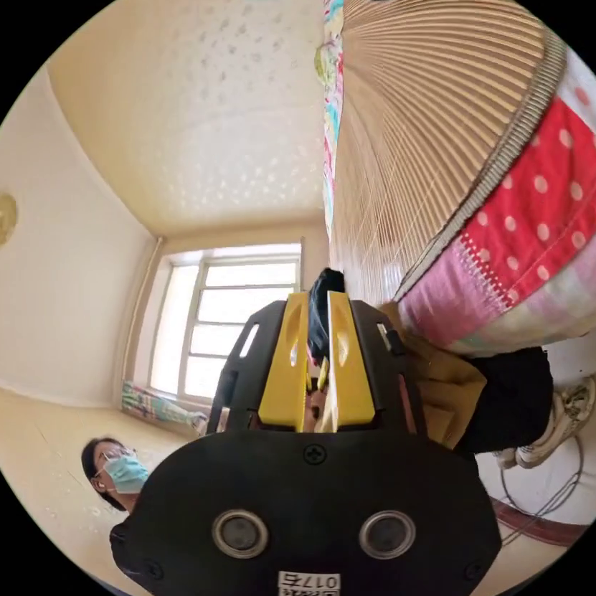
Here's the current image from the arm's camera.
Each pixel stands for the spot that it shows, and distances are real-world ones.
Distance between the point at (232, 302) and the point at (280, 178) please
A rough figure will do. approx. 5ft
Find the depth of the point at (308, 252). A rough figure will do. approx. 7ft
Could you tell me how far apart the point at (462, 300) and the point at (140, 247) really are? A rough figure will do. approx. 11ft
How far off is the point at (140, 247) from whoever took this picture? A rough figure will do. approx. 8ft
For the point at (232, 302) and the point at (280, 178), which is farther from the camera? the point at (232, 302)
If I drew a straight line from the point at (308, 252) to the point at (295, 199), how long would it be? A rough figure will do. approx. 2ft
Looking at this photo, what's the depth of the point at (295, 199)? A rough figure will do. approx. 7ft
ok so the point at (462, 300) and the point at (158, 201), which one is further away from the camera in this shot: the point at (158, 201)
